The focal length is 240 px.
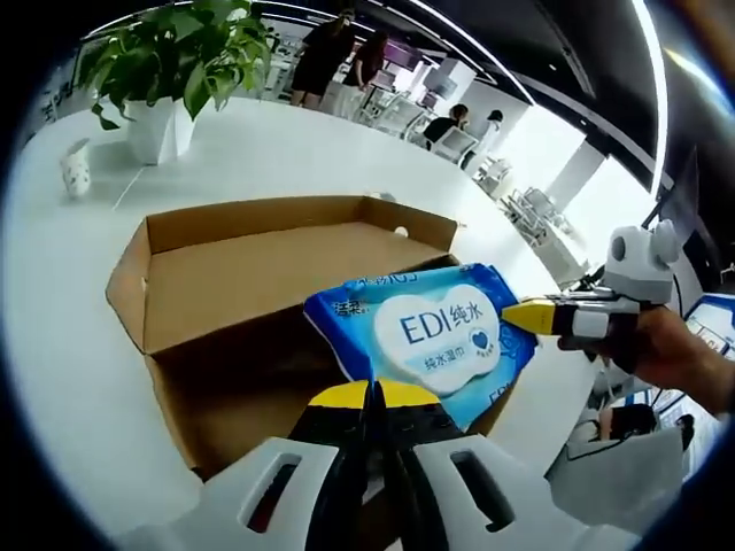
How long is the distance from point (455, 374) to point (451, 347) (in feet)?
0.062

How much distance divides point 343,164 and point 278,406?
1.650 ft

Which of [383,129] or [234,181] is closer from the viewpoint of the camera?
[234,181]

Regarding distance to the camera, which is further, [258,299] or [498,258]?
[498,258]

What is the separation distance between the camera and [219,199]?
0.928 feet

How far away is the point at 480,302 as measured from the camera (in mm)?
181

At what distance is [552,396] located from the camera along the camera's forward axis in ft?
1.082

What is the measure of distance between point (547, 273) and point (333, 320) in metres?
0.908

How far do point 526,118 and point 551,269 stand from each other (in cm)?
456.1

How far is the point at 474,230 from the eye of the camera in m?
0.620

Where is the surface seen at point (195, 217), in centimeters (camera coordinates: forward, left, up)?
(19.0, 18.1, 5.7)

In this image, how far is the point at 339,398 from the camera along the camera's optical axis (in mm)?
87

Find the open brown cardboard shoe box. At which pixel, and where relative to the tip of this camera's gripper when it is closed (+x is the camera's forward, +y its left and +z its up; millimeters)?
[247,293], offset (22, 84, 37)

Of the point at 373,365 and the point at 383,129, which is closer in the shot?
the point at 373,365

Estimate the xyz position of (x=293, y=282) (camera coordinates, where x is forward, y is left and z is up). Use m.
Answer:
(0.168, 0.060, -0.007)

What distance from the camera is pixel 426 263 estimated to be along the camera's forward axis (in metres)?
0.239

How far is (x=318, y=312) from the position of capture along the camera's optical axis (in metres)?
0.137

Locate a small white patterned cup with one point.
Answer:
(76, 170)

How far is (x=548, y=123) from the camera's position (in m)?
3.689
